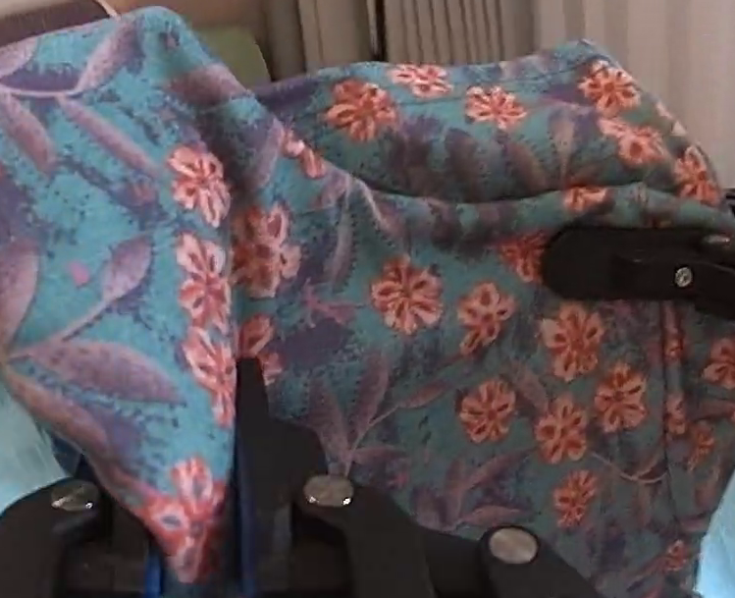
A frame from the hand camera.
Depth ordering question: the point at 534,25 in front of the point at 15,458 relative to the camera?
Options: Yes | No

No

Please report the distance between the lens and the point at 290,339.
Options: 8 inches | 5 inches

5 inches

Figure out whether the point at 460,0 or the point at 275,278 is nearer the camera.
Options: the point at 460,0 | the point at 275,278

the point at 275,278

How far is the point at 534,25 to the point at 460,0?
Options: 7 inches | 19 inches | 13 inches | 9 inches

7 inches

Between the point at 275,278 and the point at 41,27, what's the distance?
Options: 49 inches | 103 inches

49 inches

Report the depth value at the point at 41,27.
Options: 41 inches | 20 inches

41 inches

